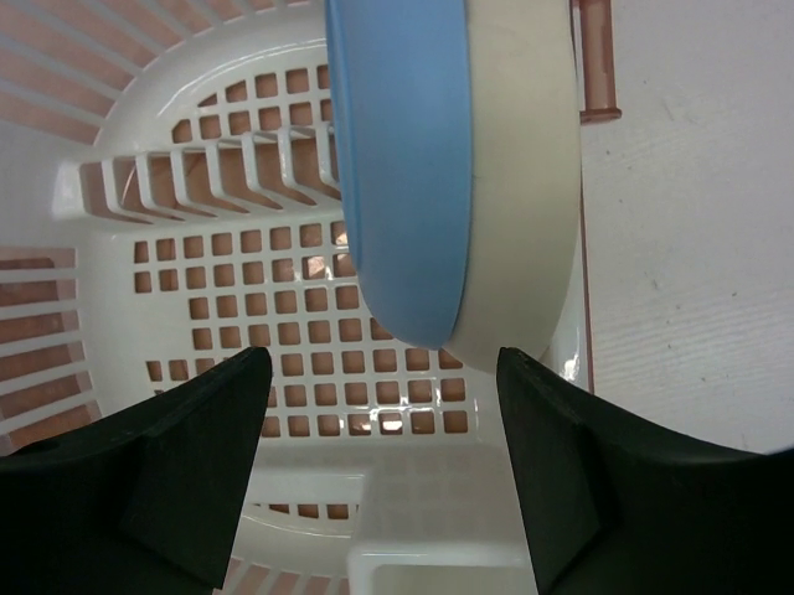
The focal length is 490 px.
Question: How far would my fingertips travel in a straight line to get to the dish rack at 175,238 (millimeters)? Just the number.
Answer: 252

Question: How far off is the blue plate at 398,55 from the hand's fingertips (millimeters)? Just the number.
Answer: 85

